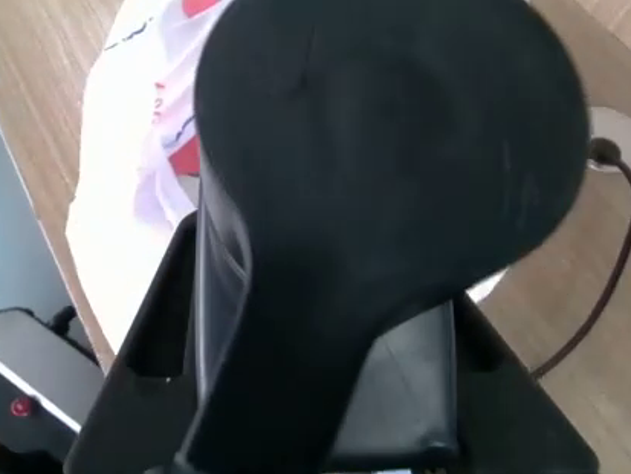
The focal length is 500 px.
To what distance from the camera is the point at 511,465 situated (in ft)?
0.235

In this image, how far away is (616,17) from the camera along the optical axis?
1.439ft

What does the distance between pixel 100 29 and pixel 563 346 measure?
426 mm

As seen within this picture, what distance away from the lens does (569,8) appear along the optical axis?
0.459 meters

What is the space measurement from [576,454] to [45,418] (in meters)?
0.820

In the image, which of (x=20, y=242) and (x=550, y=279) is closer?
(x=550, y=279)

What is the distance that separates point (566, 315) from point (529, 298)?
0.077 feet

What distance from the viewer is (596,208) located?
381mm

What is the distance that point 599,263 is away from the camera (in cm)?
36.2

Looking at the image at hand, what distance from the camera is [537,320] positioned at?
34.3 cm

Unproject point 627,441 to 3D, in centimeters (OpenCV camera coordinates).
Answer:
(18.2, 12.1, 31.8)

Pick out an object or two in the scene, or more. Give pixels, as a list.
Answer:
- dark cable (614, 277)

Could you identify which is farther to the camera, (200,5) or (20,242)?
(20,242)

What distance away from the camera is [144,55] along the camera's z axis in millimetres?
278

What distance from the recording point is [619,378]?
33.3cm

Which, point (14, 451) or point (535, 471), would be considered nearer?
point (535, 471)

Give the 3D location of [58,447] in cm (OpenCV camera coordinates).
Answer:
(-39.0, 32.2, 70.7)

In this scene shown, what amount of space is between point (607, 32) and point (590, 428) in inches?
12.64
